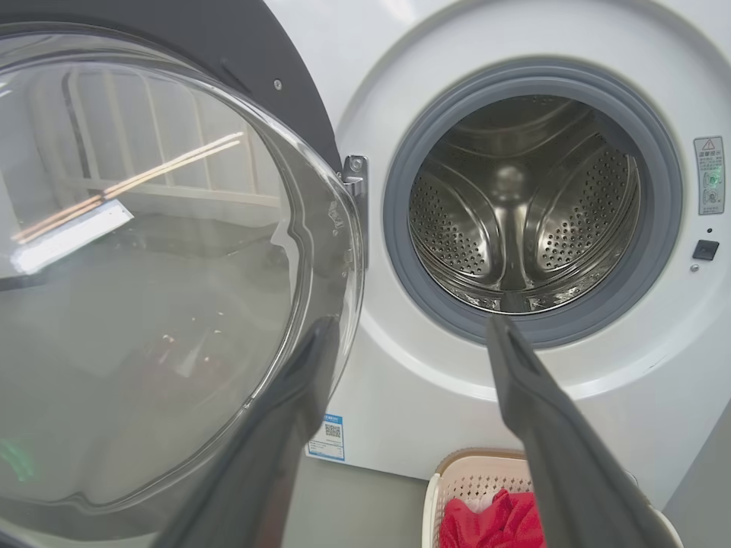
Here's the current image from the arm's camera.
1. How much distance lies between the washing machine at 411,426 and the spot at pixel 357,452, point to point? In inches, please. Just the number.
4.9
2. Camera-to-washing machine at 411,426 range? In inches, please. Just the number.
22.3
3. Give me the direct distance from the spot at pixel 342,479 to the spot at pixel 446,359. In inches, please. Just the number.
12.5
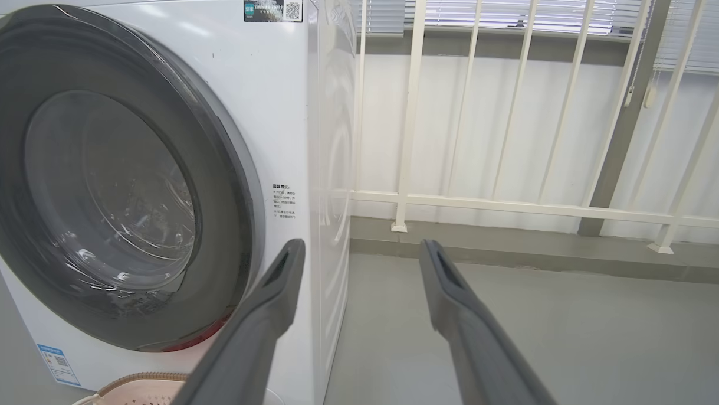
4. How much distance lies between the white railing at 506,201 and the spot at pixel 459,4, point to point? In inches, please. Just the number.
32.8
5. Camera-to-white railing at 506,201 range? In inches, please. Just the number.
52.8
6. Give me the direct distance from the spot at pixel 370,242 to the spot at pixel 364,12. In inches, please. Just the number.
36.2
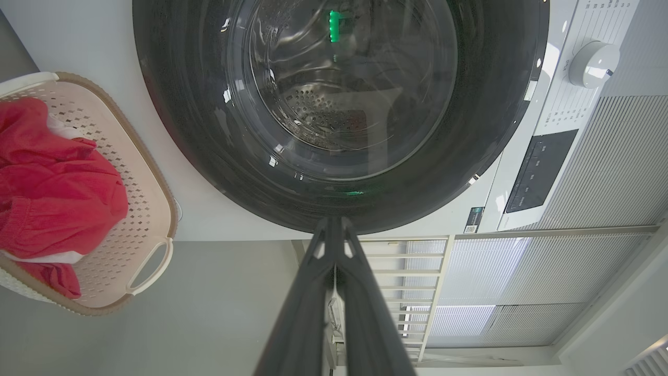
7. How much distance lies between the basket at 140,203 and the washing machine door at 345,104, point to point? In inches, please. Just the number.
16.2
8. Camera-to-basket at 140,203 range? In inches, please. Just the number.
18.0
9. Give me the direct distance from the control panel at 537,173 to the spot at pixel 153,14. In inches, please. Just the number.
23.3
